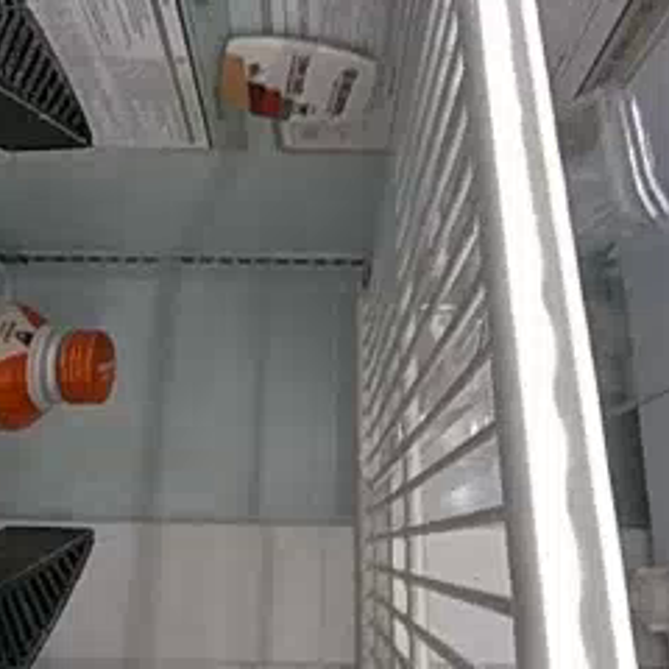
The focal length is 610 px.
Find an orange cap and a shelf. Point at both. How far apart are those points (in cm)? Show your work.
Orange cap: pixel (87, 363), depth ≈ 29.4 cm
Shelf: pixel (550, 335), depth ≈ 9.9 cm
Difference in the image plane ≈ 15.0 cm
Depth difference = 29.4 - 9.9 = 19.5 cm
Total distance = sqrt(difference in the image plane^2 + depth difference^2) = sqrt(15.0^2 + 19.5^2) = 24.6 cm
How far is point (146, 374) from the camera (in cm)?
46.2
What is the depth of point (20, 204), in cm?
39.0
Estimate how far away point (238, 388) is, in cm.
46.1
